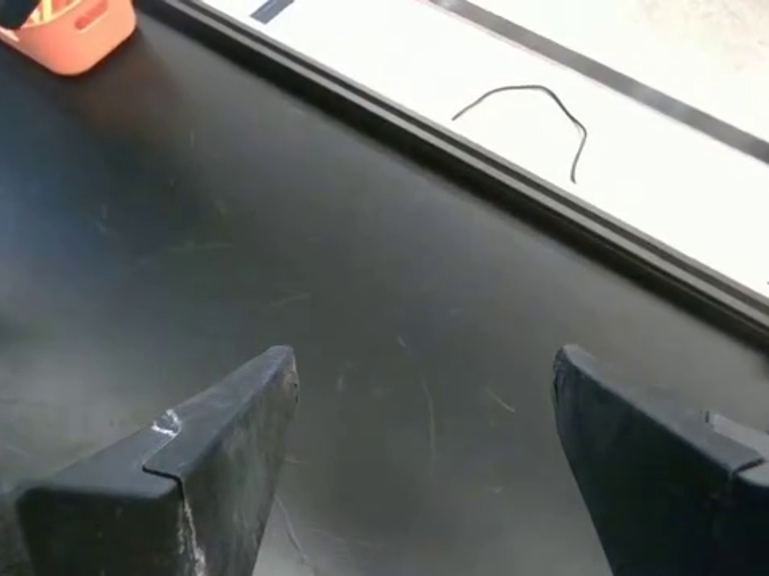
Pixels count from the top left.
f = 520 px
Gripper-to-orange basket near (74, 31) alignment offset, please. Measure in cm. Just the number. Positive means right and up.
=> [-25.4, 10.1]
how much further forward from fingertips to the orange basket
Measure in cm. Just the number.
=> 35.0
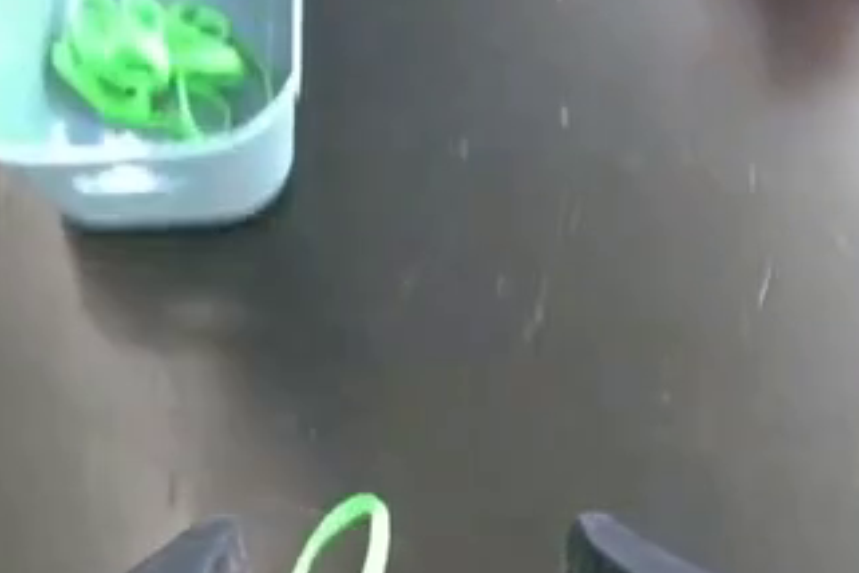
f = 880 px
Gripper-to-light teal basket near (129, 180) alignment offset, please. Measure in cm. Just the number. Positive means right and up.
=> [-7.2, 3.1]
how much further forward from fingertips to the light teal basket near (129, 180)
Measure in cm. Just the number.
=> 16.9
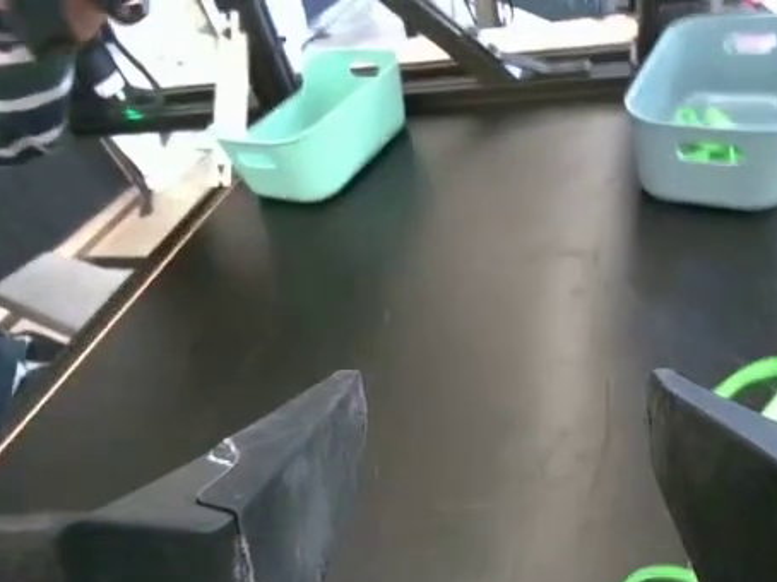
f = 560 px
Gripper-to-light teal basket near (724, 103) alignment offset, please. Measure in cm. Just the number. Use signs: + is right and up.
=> [18.1, 5.3]
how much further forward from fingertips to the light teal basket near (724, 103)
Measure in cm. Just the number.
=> 34.2
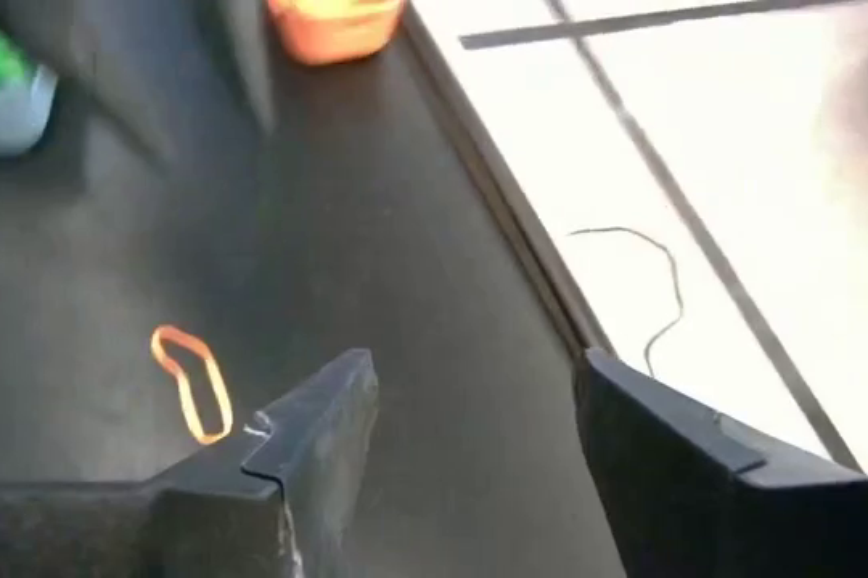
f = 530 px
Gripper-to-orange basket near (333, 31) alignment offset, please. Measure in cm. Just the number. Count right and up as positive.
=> [-9.1, 10.0]
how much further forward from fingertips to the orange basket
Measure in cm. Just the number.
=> 35.9
